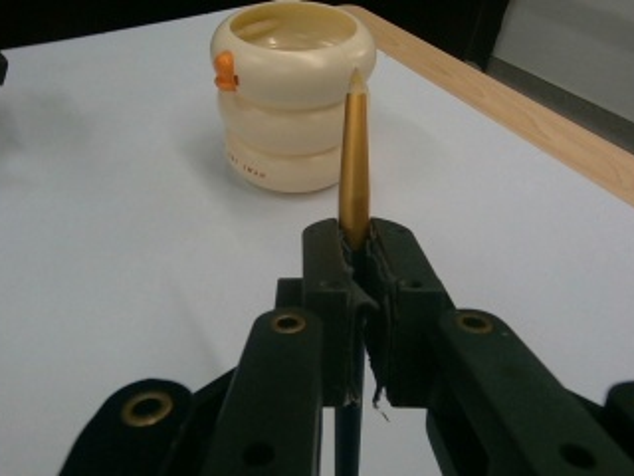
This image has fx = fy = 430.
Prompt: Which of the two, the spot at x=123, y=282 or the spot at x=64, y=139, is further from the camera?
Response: The spot at x=64, y=139.

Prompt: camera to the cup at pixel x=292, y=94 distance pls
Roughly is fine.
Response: 24 cm.

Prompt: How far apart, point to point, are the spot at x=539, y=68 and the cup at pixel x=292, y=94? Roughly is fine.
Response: 186 cm.

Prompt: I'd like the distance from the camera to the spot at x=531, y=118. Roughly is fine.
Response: 42 cm.

